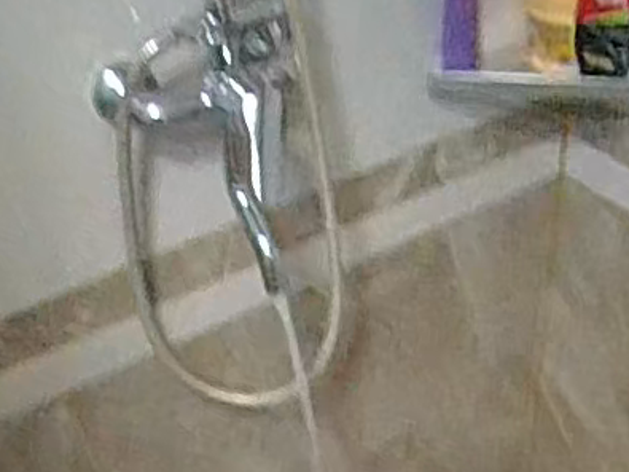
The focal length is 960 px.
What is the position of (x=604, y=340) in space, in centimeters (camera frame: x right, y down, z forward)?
(39.3, 14.2, 134.3)

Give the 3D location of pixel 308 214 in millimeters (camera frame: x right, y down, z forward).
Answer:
(-7, -23, 1020)

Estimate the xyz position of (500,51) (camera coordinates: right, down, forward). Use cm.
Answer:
(20.2, -20.0, 106.6)

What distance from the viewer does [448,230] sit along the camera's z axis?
120.9 cm

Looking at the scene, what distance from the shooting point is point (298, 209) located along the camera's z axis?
101.0cm

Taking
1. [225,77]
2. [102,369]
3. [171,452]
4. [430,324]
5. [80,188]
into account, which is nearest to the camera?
[225,77]

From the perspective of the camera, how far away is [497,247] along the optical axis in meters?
1.28

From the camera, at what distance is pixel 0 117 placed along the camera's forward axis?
2.775 ft

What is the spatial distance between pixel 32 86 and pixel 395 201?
0.45m

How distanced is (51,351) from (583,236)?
2.306 ft

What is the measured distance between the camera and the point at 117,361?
103.9 cm

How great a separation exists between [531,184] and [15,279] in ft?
2.15

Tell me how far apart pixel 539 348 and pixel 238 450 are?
1.666 feet

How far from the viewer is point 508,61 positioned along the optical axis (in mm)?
1072

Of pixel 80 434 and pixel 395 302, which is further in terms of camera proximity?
pixel 395 302

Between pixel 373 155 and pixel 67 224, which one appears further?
pixel 373 155

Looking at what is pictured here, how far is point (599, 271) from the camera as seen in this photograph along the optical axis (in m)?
1.29

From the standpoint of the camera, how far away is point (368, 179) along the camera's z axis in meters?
1.08

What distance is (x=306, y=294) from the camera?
108.3 centimetres

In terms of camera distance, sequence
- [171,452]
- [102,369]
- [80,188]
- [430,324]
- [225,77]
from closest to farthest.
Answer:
[225,77]
[80,188]
[102,369]
[171,452]
[430,324]

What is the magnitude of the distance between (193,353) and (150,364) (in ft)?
0.17

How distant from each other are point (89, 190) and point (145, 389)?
0.28 meters

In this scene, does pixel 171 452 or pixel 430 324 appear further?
pixel 430 324
